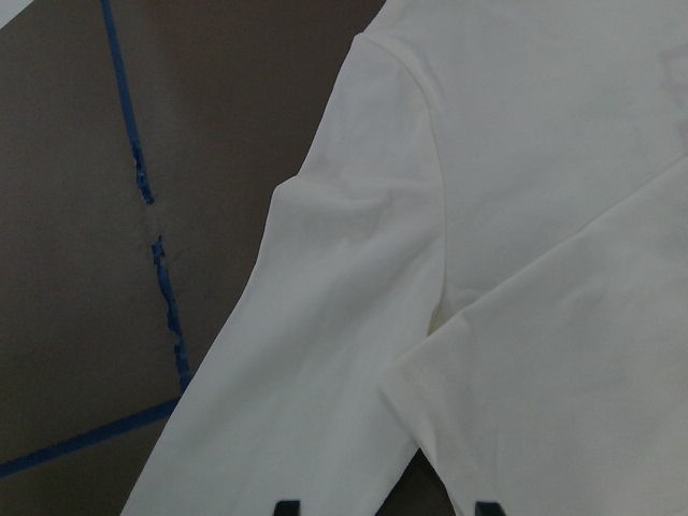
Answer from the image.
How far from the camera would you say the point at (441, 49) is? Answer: About 0.285 metres
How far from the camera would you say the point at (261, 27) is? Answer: About 0.345 metres
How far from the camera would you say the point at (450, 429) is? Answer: About 0.247 metres
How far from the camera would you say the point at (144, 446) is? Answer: About 0.336 metres
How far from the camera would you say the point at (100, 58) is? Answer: About 0.413 metres
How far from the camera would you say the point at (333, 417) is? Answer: About 0.278 metres
